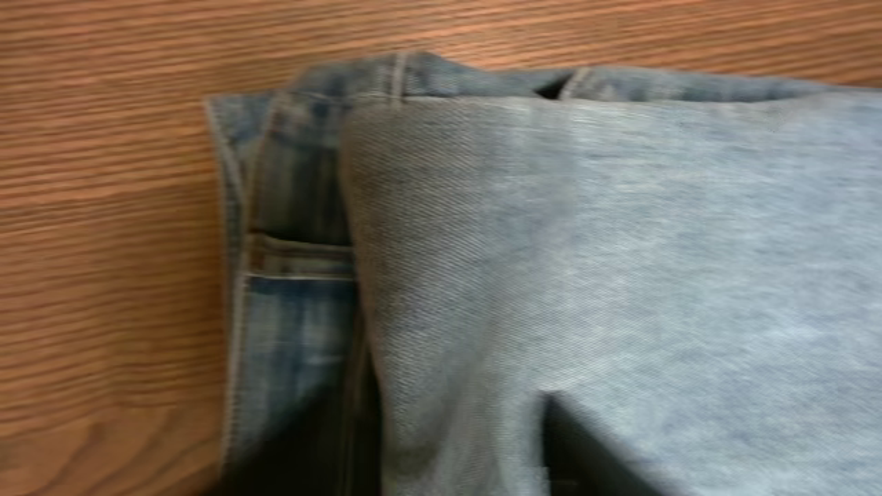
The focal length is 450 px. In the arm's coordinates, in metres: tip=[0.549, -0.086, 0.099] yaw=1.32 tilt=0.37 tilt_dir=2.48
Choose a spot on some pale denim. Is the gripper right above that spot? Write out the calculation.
Pale denim: at (616, 233)
Where the gripper would land: (414, 331)
Offset right in the picture ≈ 0.090 m
Offset up in the picture ≈ 0.029 m
Picture right, in the arm's axes = (cos(yaw), sin(yaw)) = (cos(1.32), sin(1.32)) = (0.248, 0.969)
Picture up, in the arm's axes = (-sin(yaw), cos(yaw)) = (-0.969, 0.248)
Move = offset right × picture right + offset up × picture up = 0.090 × (0.248, 0.969) + 0.029 × (-0.969, 0.248) = (-0.006, 0.094) m
Target = tip + move = (0.549, -0.086) + (-0.006, 0.094) = (0.543, 0.008) m
Length of the move = √((-0.006)² + 0.094²) = 0.094 m
Lined up (within 0.02 m)? 0.094 ≥ 0.02, so no
